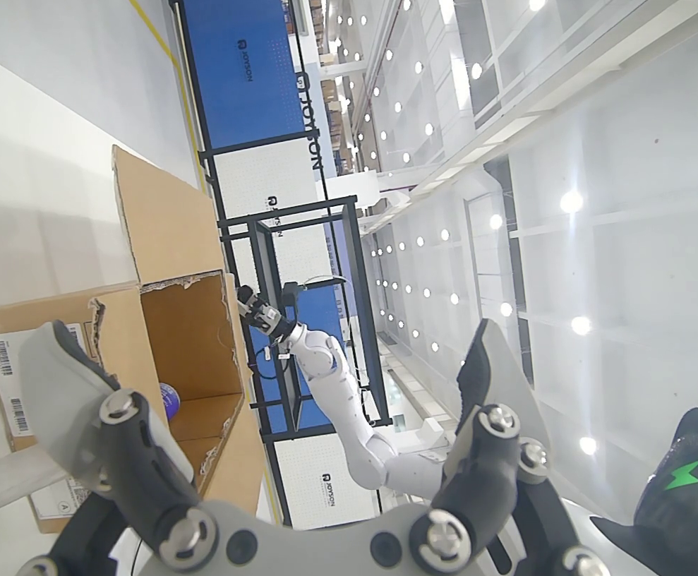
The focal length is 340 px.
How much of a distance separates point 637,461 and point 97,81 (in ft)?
20.403

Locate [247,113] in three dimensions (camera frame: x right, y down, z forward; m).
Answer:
(-0.978, -1.686, 3.243)

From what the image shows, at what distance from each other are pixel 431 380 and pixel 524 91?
198.42 inches

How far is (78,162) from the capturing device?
45.5 cm

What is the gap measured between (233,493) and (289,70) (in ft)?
12.244

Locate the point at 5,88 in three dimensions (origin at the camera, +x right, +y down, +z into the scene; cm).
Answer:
(-39.1, -23.2, 33.4)

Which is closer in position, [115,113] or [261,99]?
[115,113]

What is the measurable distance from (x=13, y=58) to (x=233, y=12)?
109.76 inches

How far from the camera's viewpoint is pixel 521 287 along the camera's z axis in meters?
5.327

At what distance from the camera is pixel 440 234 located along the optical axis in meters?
6.513

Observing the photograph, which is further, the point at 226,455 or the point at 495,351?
the point at 226,455

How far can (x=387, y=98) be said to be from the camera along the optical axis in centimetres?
656.1

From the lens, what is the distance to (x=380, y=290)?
7.176 m

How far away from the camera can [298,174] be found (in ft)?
10.889

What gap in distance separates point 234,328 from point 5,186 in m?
0.373

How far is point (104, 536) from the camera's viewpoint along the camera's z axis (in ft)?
0.229

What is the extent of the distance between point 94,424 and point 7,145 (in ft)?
1.481

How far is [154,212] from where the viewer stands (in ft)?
1.045

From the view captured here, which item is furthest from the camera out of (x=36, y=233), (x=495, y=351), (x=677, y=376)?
(x=677, y=376)

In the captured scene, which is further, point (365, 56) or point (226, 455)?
point (365, 56)

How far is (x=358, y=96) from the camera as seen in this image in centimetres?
655.2

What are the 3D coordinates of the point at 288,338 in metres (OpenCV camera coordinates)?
(-0.143, 0.119, 0.786)

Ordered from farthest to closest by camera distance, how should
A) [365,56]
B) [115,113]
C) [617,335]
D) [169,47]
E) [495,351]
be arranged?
[365,56] → [617,335] → [169,47] → [115,113] → [495,351]
